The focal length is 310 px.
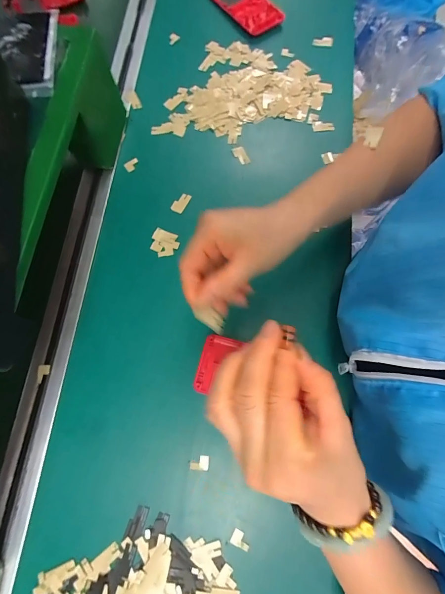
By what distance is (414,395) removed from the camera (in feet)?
0.66

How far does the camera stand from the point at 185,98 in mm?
421

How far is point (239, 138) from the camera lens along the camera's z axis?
41.1 centimetres

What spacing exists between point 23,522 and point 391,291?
401 mm

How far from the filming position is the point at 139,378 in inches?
18.31

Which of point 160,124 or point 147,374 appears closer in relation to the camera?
point 160,124

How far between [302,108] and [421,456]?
16.61 inches

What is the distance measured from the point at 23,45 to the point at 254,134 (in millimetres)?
265

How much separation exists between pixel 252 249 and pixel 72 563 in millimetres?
331

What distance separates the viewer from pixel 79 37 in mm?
308

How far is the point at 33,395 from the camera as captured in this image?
32.8 cm

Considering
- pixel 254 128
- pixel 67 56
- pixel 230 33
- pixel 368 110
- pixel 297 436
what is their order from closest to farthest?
pixel 297 436
pixel 67 56
pixel 254 128
pixel 230 33
pixel 368 110

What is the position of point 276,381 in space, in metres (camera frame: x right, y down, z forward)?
(0.029, 0.047, 0.168)

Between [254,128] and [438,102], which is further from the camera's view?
[254,128]

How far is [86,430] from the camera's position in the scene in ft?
1.33

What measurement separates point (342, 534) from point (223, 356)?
17.6cm

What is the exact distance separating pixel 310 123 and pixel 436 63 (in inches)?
16.77

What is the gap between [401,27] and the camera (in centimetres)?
64.7

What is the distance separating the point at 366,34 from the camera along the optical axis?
688 mm

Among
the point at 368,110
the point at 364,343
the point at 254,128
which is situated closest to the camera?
the point at 364,343

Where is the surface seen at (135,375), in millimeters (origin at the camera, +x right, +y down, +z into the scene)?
(-132, 119, 465)

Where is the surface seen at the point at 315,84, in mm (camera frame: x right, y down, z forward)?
(129, -296, 427)

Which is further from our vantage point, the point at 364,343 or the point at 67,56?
the point at 67,56
